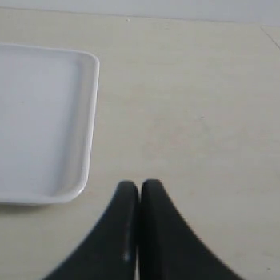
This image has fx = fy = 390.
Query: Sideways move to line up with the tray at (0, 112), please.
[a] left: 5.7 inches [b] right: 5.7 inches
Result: [a] left: 5.7 inches
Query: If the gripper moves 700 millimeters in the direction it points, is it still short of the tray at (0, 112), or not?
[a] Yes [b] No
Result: [b] No
